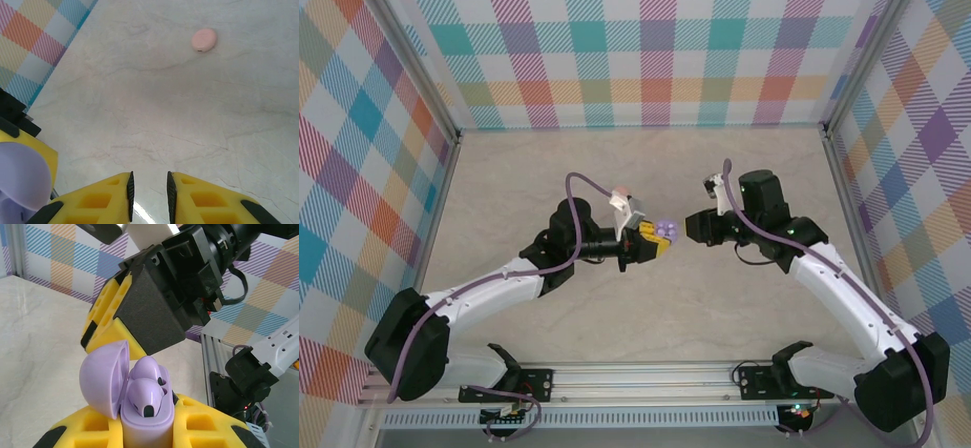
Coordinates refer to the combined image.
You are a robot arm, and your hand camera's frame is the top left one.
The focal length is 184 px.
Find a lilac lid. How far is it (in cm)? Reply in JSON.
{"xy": [21, 176], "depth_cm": 7.6}
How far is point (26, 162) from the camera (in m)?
0.080
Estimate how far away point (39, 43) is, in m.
0.643
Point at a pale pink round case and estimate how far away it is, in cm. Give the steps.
Pixel: (204, 40)
Edge pixels: (192, 46), (216, 34)
Apparent span = √((216 - 192)² + (46 - 34)²) = 27 px
Real span ≈ 5.0 cm
Depth = focal length × real span / apparent span = 184 × 5.0 / 27 = 34.1 cm
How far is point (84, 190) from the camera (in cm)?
7.0
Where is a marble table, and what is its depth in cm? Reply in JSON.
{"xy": [154, 107], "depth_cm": 37.9}
